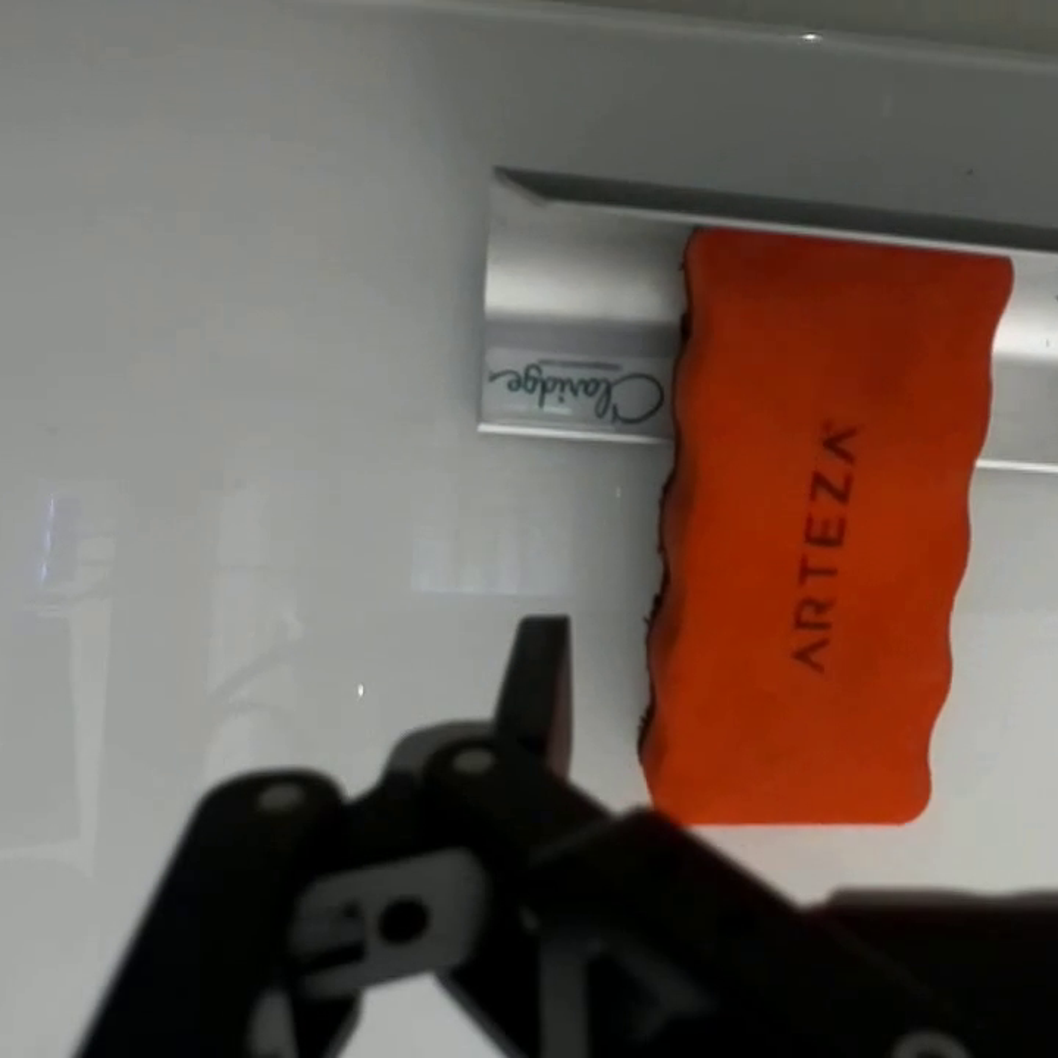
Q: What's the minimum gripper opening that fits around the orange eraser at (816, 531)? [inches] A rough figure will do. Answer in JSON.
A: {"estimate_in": 2}
